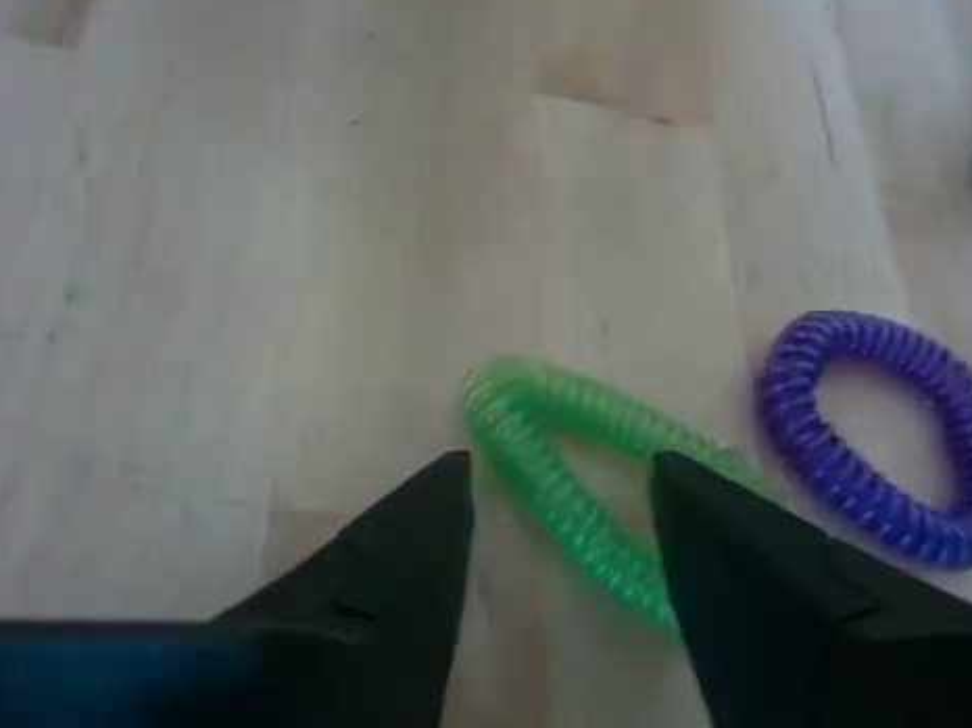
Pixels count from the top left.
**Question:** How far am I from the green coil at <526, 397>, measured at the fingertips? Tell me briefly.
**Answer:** The distance from the fingertips to the green coil at <526, 397> is 0.015 m.

